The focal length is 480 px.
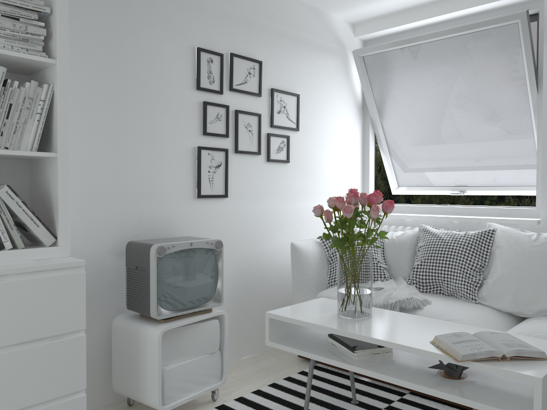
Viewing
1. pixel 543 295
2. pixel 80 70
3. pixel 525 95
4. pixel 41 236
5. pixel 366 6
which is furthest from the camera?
pixel 366 6

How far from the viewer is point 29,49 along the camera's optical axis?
1929 mm

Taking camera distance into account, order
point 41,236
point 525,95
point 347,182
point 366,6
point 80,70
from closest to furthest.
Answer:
point 41,236 → point 80,70 → point 525,95 → point 366,6 → point 347,182

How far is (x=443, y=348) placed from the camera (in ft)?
5.85

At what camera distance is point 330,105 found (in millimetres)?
3821

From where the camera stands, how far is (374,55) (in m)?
3.84

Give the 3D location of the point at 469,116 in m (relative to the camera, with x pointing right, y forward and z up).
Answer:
(1.47, 3.63, 0.67)

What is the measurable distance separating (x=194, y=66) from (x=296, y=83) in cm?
93

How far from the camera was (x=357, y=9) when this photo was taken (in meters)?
3.68

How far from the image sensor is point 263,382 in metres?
2.78

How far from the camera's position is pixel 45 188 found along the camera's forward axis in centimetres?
207

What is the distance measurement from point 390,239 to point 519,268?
2.89 ft

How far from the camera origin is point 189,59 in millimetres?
2815

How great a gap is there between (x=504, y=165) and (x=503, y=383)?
7.43 feet

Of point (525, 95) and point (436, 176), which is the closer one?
point (525, 95)

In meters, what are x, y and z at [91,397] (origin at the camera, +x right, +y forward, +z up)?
(-0.91, 2.42, -0.96)

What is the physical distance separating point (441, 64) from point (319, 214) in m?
1.96

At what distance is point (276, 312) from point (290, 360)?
3.09 feet

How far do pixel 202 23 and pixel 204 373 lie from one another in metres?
1.98

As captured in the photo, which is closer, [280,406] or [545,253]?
[280,406]

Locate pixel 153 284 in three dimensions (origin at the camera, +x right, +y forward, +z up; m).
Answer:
(-0.55, 2.23, -0.36)

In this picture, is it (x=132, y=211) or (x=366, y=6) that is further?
(x=366, y=6)

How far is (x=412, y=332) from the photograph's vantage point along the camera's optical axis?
201 cm
